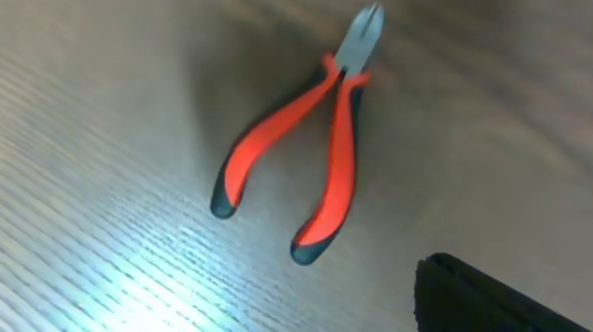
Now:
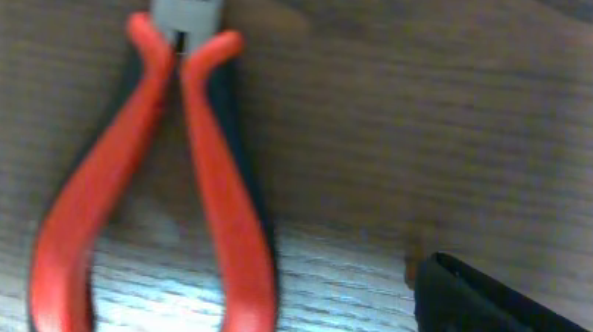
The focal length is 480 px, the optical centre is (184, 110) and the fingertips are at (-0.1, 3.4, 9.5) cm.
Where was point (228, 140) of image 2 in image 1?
[352, 124]
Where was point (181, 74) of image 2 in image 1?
[340, 85]
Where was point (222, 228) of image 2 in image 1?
[336, 165]
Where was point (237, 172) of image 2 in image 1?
[352, 138]
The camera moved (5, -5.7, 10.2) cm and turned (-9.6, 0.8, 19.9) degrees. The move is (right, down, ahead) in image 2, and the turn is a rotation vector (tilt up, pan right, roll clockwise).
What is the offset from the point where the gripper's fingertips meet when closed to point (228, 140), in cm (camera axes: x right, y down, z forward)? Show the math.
Match in image 1: (352, 124)
Lens distortion: small
Without the rotation = (352, 124) rotated by (9.6, -0.8, -19.9) degrees = (328, -13)
Parallax in y = -13 - 140 = -153 px
Pixels from centre = -13 - 110 = -123 px
Depth = (focal length * move down - pixels from centre * move ahead) / parallax = (480 * (-5.7) - (-123) * 10.2) / (-153) = (-2736 - (-1254.6)) / (-153) = -1481.4 / (-153) = 9.7 cm
Right of the camera = (x - centre x) * depth / focal length = (228 - 184) * 9.7 / 480 = 0.9 cm
Down from the camera = (y - centre y) * depth / focal length = (140 - 110) * 9.7 / 480 = 0.6 cm
From the fingertips = (right, down, depth) - fingertips = (0.9, 0.6, 9.7) - (-0.1, 3.4, 9.5) = (1.0, -2.8, 0.2) cm
Would the fingertips close on that exact spot? no
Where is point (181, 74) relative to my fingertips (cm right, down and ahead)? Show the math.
Match in image 1: (340, 85)
Lens distortion: small
Without the rotation = (340, 85) rotated by (9.6, -0.8, -19.9) degrees = (305, -48)
Parallax in x = 305 - 181 = 124 px
Pixels from centre = 305 - 184 = 121 px
Depth = (focal length * move right - pixels from centre * move ahead) / parallax = (480 * 5 - 121 * 10.2) / 124 = (2400 - 1234.2) / 124 = 1165.8 / 124 = 9.4 cm
Right of the camera = (x - centre x) * depth / focal length = (181 - 184) * 9.4 / 480 = -0.1 cm
Down from the camera = (y - centre y) * depth / focal length = (74 - 110) * 9.4 / 480 = -0.7 cm
From the fingertips = (right, down, depth) - fingertips = (-0.1, -0.7, 9.4) - (-0.1, 3.4, 9.5) = (0.0, -4.1, -0.1) cm
Would the fingertips close on that exact spot? no
